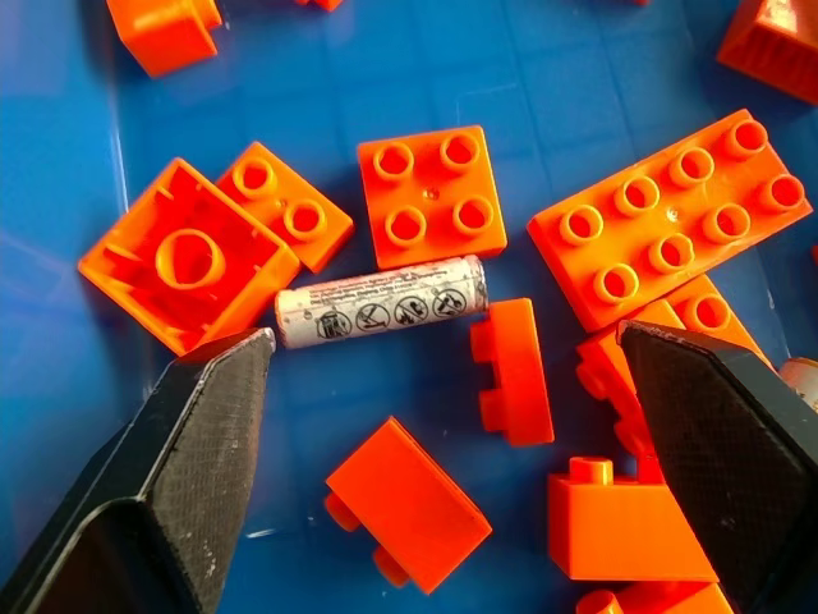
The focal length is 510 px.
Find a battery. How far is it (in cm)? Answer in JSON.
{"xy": [430, 293], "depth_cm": 11.0}
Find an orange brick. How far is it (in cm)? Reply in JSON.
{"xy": [432, 204], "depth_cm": 11.6}
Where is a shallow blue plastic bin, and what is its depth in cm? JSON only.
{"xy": [578, 88], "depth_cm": 13.3}
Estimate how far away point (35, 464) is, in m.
0.081
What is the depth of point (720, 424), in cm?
7.1
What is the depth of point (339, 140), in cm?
12.9
